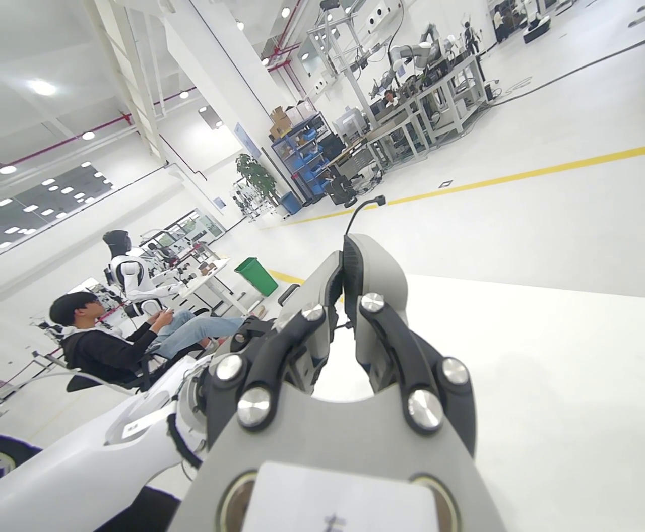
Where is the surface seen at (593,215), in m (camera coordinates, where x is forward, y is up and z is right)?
(1.197, 0.176, 1.340)

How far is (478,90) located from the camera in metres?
3.565

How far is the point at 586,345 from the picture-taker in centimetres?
29.1

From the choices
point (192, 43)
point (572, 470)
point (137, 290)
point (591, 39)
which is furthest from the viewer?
point (192, 43)

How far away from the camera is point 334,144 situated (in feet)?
14.228

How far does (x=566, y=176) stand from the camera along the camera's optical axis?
4.984 ft

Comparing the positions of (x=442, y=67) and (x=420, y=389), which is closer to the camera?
(x=420, y=389)

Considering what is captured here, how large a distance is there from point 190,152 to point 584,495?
25.675 ft

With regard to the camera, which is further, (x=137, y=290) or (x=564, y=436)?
(x=137, y=290)

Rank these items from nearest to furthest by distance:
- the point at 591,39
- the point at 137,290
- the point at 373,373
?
the point at 373,373
the point at 137,290
the point at 591,39

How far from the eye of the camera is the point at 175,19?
3.732 m

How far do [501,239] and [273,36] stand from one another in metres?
7.239

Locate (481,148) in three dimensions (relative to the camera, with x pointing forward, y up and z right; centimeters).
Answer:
(257.9, 115.2, 161.3)

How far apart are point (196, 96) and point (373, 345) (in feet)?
26.725

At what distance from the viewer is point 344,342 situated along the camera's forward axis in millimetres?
526

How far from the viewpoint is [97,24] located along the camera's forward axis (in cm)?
374.5

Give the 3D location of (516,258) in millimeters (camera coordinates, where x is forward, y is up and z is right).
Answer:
(1270, -55, 991)

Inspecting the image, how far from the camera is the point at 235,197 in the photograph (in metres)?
6.204

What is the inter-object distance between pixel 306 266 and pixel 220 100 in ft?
12.855

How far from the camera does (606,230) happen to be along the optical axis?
110.1 centimetres

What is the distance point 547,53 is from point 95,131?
30.593ft

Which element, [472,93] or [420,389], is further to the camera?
[472,93]

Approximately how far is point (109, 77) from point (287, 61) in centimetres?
398.4
